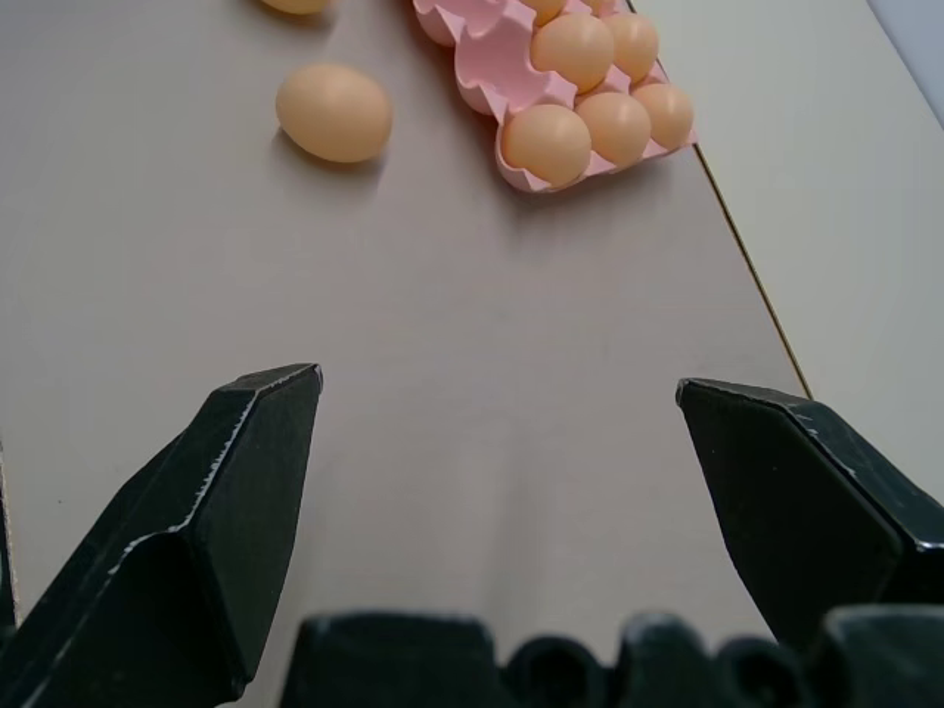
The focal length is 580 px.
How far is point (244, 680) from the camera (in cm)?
6.7
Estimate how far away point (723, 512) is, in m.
0.09
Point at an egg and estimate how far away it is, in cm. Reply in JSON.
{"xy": [546, 140], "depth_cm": 26.7}
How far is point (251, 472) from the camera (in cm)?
6.9
